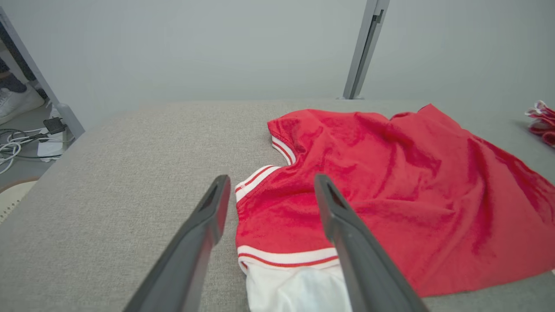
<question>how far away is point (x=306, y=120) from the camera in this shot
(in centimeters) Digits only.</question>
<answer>28.8</answer>
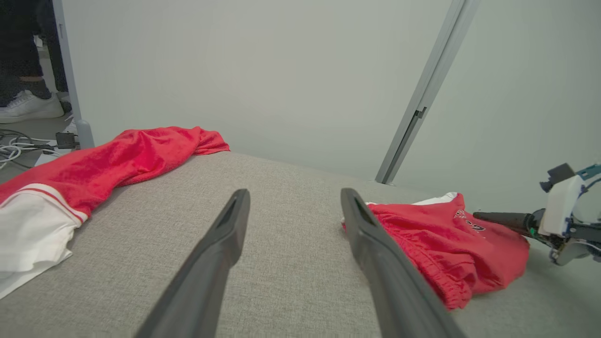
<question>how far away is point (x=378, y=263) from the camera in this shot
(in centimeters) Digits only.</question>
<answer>7.0</answer>
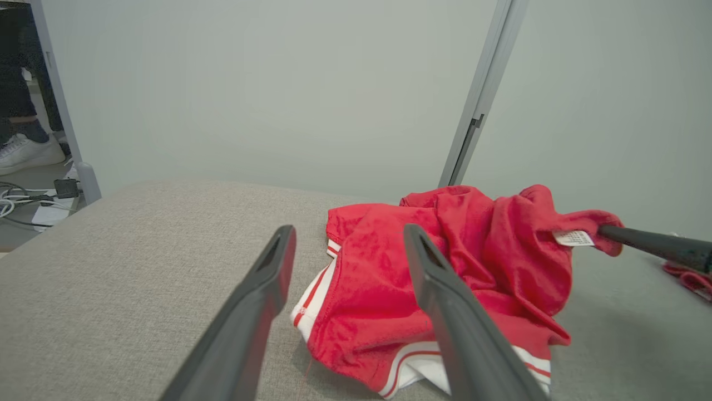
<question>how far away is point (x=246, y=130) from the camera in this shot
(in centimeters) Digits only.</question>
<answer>65.3</answer>
